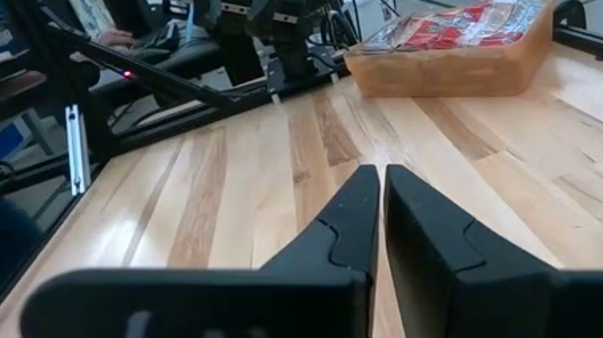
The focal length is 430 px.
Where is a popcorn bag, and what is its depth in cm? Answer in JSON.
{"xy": [458, 52], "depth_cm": 54.4}
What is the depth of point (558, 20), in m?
0.656
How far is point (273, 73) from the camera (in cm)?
84.3
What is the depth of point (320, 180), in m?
0.483
